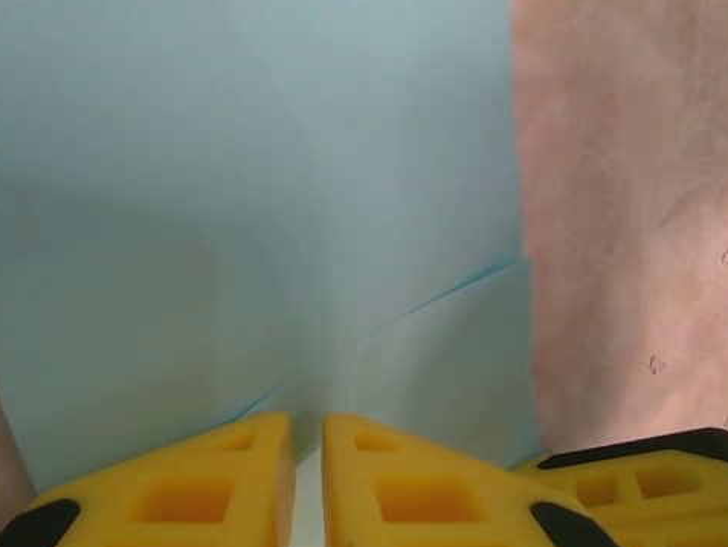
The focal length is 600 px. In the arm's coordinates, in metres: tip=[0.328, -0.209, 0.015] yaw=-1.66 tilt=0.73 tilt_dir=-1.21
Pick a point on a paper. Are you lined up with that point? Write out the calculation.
Paper: at (194, 89)
Spot straight below the gripper: (290, 431)
Offset right in the picture ≈ -0.016 m
Offset up in the picture ≈ 0.054 m
Picture right, in the arm's axes = (cos(yaw), sin(yaw)) = (cos(-1.66), sin(-1.66)) = (-0.089, -0.996)
Picture up, in the arm's axes = (-sin(yaw), cos(yaw)) = (0.996, -0.089)
Move = offset right × picture right + offset up × picture up = -0.016 × (-0.089, -0.996) + 0.054 × (0.996, -0.089) = (0.055, 0.011) m
Target = tip + move = (0.328, -0.209) + (0.055, 0.011) = (0.383, -0.198) m
Distance to move = √(0.055² + 0.011²) = 0.056 m
Lined up (within 0.02 m)? 0.056 ≥ 0.02, so no
